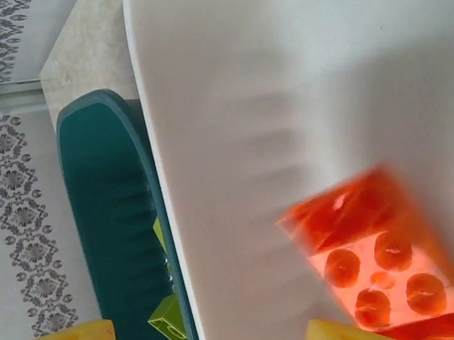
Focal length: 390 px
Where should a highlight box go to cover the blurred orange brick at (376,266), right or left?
right
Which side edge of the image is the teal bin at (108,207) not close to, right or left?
right
